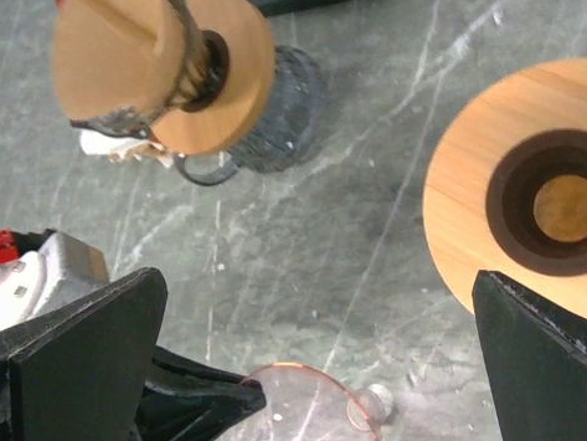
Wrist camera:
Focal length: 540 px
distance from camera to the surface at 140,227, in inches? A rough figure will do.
It's about 23 inches away.
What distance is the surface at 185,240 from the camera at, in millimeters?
541 millimeters or so.
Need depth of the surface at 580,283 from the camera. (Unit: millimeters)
Depth: 205 millimeters.
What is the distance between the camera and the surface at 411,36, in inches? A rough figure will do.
About 16 inches.
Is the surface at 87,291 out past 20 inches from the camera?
No
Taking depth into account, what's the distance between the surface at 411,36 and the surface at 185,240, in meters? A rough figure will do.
It comes to 0.29 meters.
